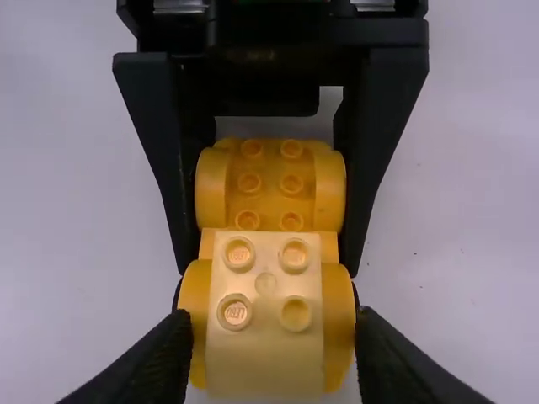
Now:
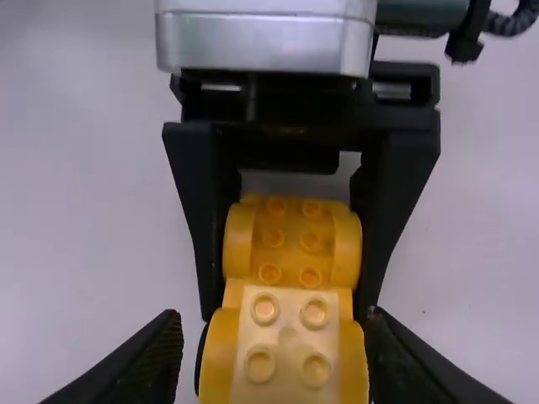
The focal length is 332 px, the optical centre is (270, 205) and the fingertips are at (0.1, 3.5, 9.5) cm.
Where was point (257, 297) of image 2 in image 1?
[229, 242]
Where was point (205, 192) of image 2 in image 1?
[169, 133]
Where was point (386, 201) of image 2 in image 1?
[371, 130]
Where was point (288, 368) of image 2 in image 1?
[265, 313]
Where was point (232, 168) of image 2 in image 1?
[206, 114]
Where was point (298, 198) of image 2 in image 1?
[277, 140]
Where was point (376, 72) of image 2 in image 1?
out of view
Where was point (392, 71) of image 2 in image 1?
out of view
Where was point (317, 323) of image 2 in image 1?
[297, 266]
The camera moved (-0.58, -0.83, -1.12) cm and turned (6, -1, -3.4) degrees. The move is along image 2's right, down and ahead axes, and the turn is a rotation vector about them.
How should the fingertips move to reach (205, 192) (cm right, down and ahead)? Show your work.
Same point in image 1: (169, 133)
Lens distortion: small
Corrected for the turn = (169, 133) rotated by (-6, 1, 3.4) degrees = (180, 163)
Parallax in y = 163 - 192 = -29 px
Pixels from centre = 163 - 205 = -42 px
Depth = (focal length × move down - pixels from centre × move ahead) / parallax = (332 × (-0.83) - (-42) × (-1.12)) / (-29) = (-275.56 - 47.04) / (-29) = -322.6 / (-29) = 11.1 cm
Right of the camera = (x - centre x) × depth / focal length = (205 - 270) × 11.1 / 332 = -2.2 cm
Down from the camera = (y - centre y) × depth / focal length = (192 - 205) × 11.1 / 332 = -0.4 cm
Offset = (right, down, depth) - fingertips = (-2.2, -0.4, 11.1) - (0.1, 3.5, 9.5) = (-2.3, -3.9, 1.6) cm
Is that point where the fingertips would close? no
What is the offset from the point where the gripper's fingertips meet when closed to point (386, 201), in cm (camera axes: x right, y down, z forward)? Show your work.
Same point in image 1: (371, 130)
Lens distortion: small
Corrected for the turn = (371, 130) rotated by (-6, 1, 3.4) degrees = (379, 172)
Parallax in y = 172 - 201 = -29 px
Pixels from centre = 172 - 205 = -33 px
Depth = (focal length × move down - pixels from centre × move ahead) / parallax = (332 × (-0.83) - (-33) × (-1.12)) / (-29) = (-275.56 - 36.96) / (-29) = -312.52 / (-29) = 10.8 cm
Right of the camera = (x - centre x) × depth / focal length = (386 - 270) × 10.8 / 332 = 3.8 cm
Down from the camera = (y - centre y) × depth / focal length = (201 - 205) × 10.8 / 332 = -0.1 cm
Offset = (right, down, depth) - fingertips = (3.8, -0.1, 10.8) - (0.1, 3.5, 9.5) = (3.7, -3.6, 1.3) cm
Is that point where the fingertips would close? no
